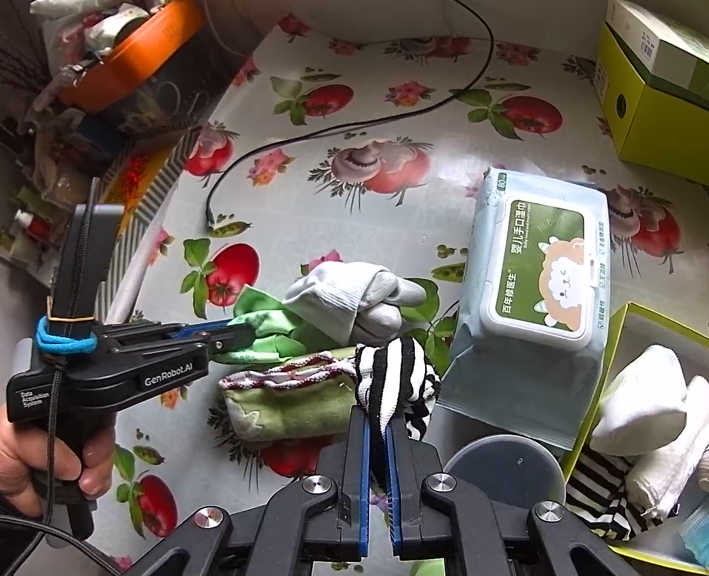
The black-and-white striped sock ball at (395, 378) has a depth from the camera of 12.3 cm.
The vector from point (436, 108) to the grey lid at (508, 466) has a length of 35.1 cm.
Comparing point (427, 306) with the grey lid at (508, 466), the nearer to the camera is the grey lid at (508, 466).
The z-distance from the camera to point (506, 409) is 18.2 cm.
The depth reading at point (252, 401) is 23.1 cm.
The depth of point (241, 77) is 39.0 cm.
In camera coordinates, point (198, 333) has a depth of 21.2 cm.
